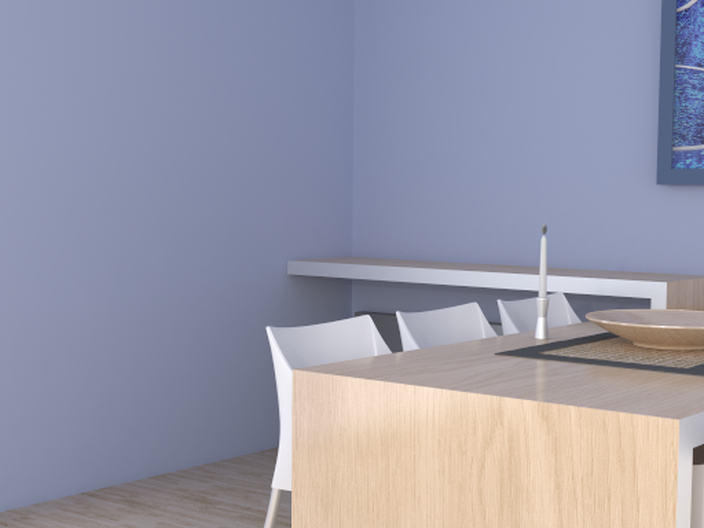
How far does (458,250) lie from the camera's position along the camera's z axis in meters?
5.46

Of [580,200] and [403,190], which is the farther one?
[403,190]

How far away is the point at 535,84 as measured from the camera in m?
5.18

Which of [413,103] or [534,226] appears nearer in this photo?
[534,226]

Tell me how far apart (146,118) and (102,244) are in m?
0.53

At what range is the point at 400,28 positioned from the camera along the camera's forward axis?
5.62m

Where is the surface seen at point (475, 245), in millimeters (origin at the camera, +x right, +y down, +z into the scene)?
(547, -82, 5402)

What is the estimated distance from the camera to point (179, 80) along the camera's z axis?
16.2ft

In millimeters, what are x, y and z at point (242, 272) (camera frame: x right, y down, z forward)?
(-469, 39, 5268)

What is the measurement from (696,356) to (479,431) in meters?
0.90

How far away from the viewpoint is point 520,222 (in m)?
5.25

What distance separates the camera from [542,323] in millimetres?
3623

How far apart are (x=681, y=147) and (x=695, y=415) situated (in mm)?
2499

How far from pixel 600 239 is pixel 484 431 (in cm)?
255

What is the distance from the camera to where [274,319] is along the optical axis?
5.44 metres

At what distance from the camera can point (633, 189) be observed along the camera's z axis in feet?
16.1

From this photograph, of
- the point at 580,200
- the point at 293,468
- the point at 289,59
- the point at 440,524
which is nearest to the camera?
the point at 440,524

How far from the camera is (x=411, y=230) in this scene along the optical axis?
5620mm

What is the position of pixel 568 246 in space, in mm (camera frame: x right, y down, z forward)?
(912, -72, 5110)

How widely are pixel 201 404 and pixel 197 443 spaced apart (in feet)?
0.53

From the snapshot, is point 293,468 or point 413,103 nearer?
point 293,468

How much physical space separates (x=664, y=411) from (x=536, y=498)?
13.1 inches

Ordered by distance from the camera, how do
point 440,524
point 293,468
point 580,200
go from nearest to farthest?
point 440,524 → point 293,468 → point 580,200
